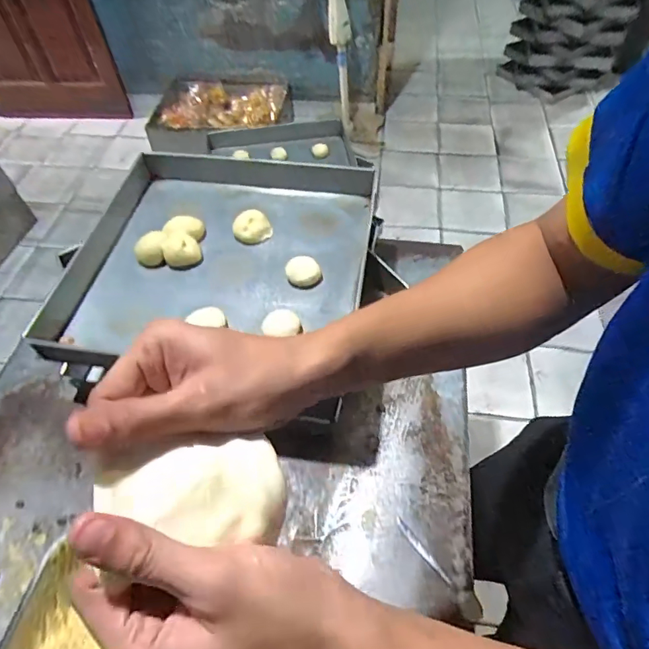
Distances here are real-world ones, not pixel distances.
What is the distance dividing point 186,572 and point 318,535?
489 mm

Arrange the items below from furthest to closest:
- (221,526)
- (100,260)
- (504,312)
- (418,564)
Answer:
(100,260) > (418,564) > (504,312) > (221,526)

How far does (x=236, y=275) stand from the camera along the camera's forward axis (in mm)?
790

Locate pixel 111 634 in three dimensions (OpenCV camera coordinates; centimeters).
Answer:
(-9.3, 13.5, 20.2)

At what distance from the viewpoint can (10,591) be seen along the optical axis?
0.634m

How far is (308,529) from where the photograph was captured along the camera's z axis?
2.148ft

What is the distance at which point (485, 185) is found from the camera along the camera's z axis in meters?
2.447

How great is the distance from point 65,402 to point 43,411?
3.5cm

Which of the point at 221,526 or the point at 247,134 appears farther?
the point at 247,134

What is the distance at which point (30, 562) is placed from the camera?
2.159 feet

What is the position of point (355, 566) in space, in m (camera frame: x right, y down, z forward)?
(0.041, 0.323, 0.618)

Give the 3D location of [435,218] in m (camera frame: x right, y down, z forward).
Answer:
(0.554, -0.531, 2.314)

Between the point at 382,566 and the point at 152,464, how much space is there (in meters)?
0.489

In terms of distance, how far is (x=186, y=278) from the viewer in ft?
2.614

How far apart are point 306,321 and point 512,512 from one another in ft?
1.311

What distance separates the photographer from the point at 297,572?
0.219 m

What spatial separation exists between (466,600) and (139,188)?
33.85 inches

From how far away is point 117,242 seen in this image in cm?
80.0

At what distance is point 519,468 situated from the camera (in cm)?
64.2

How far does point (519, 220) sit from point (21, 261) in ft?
8.393

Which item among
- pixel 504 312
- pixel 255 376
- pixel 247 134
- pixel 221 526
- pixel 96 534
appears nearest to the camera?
pixel 96 534

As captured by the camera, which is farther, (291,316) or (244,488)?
(291,316)

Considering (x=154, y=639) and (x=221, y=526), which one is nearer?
(x=154, y=639)
